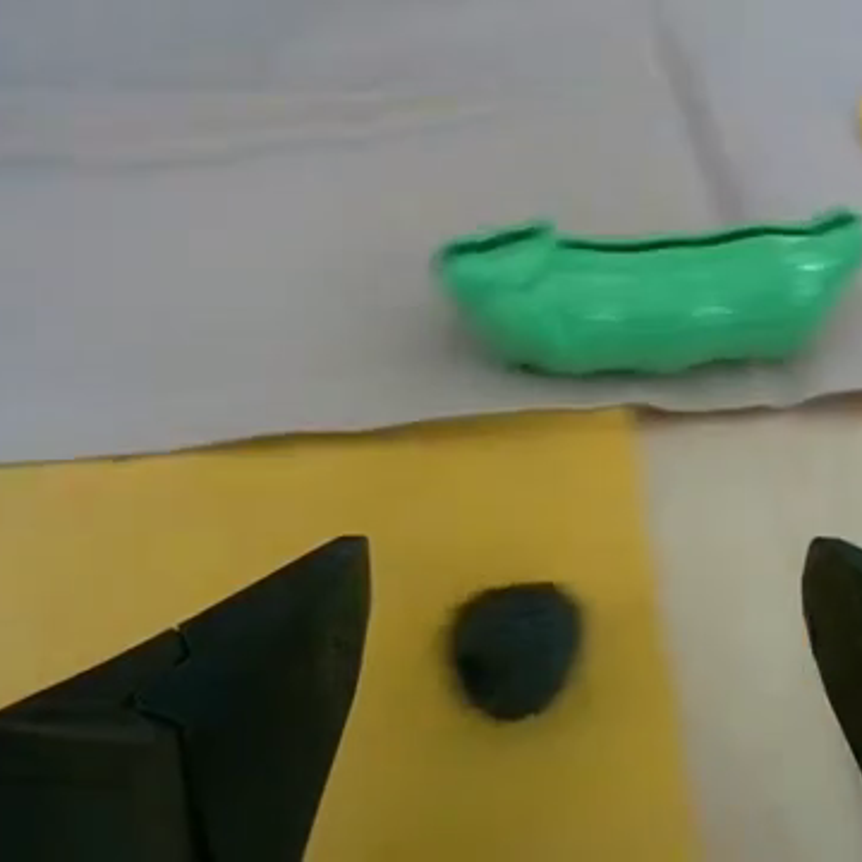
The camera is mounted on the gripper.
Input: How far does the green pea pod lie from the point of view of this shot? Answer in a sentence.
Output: It's 16.1 centimetres away.
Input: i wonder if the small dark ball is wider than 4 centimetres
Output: No
